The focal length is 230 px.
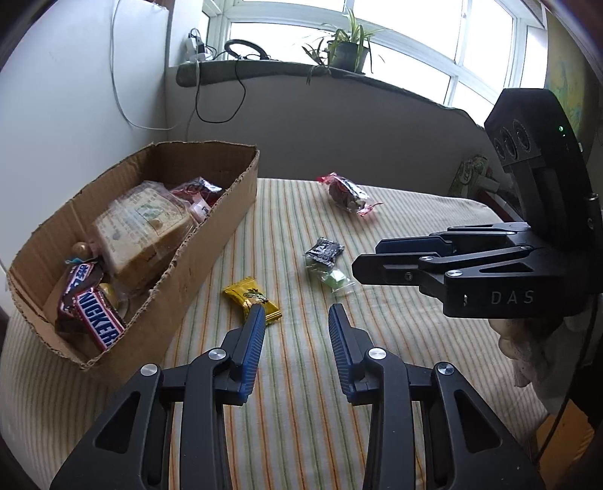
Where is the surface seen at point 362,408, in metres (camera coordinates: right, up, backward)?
(0.042, -0.103, -0.121)

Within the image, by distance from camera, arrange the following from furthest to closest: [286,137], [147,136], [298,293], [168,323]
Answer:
[286,137] → [147,136] → [298,293] → [168,323]

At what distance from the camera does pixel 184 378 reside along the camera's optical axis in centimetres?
6.6

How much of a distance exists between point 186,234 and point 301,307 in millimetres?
109

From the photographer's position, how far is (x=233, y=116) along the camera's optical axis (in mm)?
573

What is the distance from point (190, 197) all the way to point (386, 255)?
18.6 cm

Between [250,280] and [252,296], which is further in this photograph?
[250,280]

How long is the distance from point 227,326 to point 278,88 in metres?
0.636

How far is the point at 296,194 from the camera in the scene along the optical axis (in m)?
0.300

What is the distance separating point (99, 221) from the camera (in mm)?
162

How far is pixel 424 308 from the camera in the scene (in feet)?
0.622

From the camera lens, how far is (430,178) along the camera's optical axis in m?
0.794

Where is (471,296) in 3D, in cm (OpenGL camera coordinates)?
(7.0, -1.9, -7.3)

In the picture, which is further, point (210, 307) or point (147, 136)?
point (147, 136)

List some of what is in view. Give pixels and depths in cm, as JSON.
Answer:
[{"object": "wrapped sandwich-like pack", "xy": [145, 226], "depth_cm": 16.3}, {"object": "counter", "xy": [302, 396], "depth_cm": 12.5}]

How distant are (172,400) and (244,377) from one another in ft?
0.097

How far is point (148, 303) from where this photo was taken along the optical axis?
3.63 inches

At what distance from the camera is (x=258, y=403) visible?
118 millimetres
